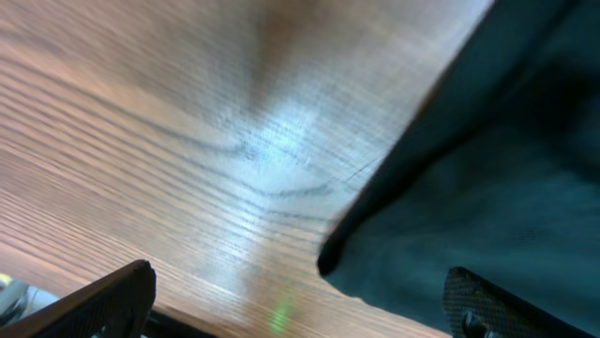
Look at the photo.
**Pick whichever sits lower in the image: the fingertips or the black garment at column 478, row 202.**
The fingertips are lower in the image.

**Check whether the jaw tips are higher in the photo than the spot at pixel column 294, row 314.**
Yes.

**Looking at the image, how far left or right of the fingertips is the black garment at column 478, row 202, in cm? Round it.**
Around 7 cm right.

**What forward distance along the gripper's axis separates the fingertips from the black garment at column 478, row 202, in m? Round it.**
0.03 m or so.

